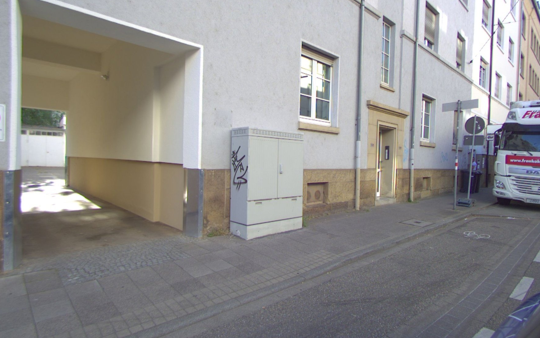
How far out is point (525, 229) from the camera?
23.0 ft

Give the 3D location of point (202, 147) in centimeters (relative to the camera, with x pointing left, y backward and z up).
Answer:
(113, -515, 35)

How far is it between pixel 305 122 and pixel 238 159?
2.09 m

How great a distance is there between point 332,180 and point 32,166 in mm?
24178

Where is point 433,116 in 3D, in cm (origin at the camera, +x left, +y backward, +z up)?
(-668, -1233, 207)

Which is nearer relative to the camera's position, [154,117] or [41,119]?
[154,117]

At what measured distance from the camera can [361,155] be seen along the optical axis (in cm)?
832

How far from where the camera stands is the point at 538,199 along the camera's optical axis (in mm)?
9945

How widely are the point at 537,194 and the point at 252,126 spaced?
401 inches

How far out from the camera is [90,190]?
10.3 meters

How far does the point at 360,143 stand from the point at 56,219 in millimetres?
7203

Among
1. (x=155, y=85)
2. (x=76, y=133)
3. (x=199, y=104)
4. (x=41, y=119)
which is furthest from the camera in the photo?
(x=41, y=119)

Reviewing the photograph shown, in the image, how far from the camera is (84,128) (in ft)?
34.6

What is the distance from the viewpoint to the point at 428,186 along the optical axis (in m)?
12.2

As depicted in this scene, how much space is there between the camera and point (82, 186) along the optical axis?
11.1m

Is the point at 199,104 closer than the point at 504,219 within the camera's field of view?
Yes

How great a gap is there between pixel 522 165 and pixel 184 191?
11141 mm

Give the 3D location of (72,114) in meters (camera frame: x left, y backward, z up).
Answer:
(7.67, -11.94, 2.02)

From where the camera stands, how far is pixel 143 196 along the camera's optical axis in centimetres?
680

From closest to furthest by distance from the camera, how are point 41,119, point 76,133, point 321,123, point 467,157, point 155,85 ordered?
point 155,85 → point 321,123 → point 76,133 → point 467,157 → point 41,119

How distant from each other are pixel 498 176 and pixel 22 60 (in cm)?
1333

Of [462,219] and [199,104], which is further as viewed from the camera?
[462,219]

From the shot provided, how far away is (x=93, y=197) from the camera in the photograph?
9160 mm
